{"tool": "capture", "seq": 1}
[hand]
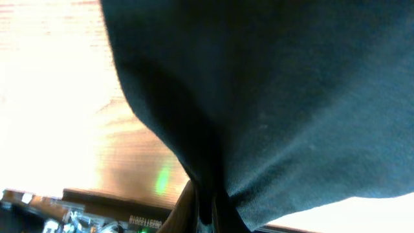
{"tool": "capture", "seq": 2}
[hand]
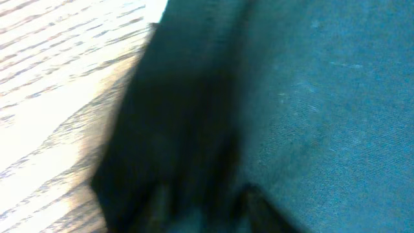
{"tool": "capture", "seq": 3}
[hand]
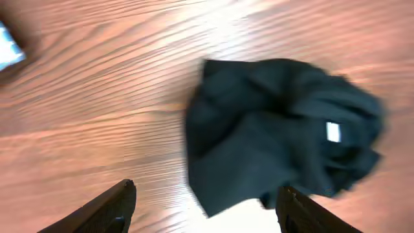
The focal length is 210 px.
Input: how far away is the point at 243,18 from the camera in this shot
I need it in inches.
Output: Roughly 10.9 in from the viewpoint.
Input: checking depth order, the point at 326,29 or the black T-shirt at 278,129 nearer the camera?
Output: The black T-shirt at 278,129 is nearer.
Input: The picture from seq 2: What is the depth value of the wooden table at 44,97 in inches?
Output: 3.6 in.
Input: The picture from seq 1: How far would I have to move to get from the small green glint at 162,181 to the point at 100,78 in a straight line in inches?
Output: Roughly 5.2 in.
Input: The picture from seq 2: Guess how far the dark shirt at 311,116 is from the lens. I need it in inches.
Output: That's 3.7 in.
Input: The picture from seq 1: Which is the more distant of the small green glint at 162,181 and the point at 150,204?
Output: That would be the point at 150,204.
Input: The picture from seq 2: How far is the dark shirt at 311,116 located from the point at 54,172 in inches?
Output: Just about 4.7 in.
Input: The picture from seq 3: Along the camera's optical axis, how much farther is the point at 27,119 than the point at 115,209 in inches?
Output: About 8.6 in further away.
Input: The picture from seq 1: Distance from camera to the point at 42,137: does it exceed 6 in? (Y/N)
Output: Y
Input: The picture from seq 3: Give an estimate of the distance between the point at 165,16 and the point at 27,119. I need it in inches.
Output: About 9.5 in.
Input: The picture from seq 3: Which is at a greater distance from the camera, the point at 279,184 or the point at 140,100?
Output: The point at 140,100 sits farther back.
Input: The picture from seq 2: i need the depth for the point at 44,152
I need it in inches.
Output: Roughly 3.7 in.
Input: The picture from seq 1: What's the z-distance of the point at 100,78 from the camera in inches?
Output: 4.7 in, roughly.
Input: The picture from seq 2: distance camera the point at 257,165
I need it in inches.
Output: The point at 257,165 sits about 3.7 in away.
